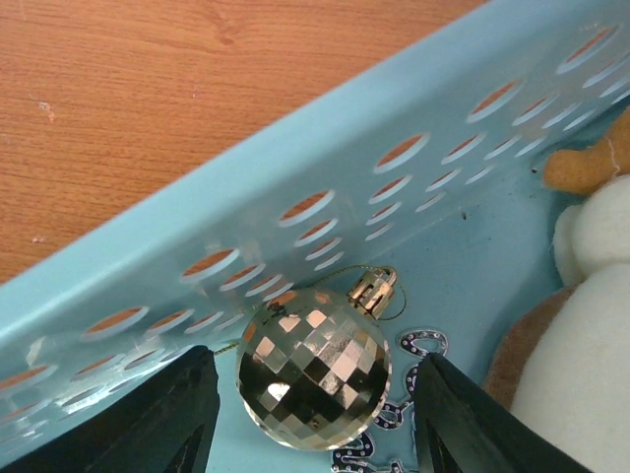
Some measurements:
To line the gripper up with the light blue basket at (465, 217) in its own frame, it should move 4.4 cm right and 2.3 cm up.
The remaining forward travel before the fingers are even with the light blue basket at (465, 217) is 3.8 cm.
